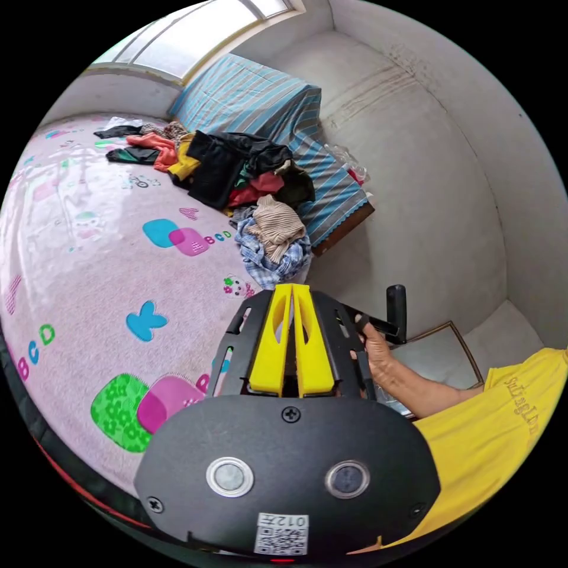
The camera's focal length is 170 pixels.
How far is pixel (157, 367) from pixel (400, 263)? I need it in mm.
A string stretched from pixel (157, 367) to pixel (400, 263) would measure 2643 millimeters.
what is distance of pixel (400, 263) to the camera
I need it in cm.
The z-distance from the camera to pixel (400, 263) is 201.5 centimeters.
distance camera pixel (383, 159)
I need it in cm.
From the viewpoint of this photo, pixel (383, 159) is 144.1 centimeters away.
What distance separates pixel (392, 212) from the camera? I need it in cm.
In this image, the depth of pixel (392, 212) is roughly 173.0 centimeters.
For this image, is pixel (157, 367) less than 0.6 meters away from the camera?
yep
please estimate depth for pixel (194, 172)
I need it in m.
The range from the camera to pixel (194, 172) is 0.696 meters.
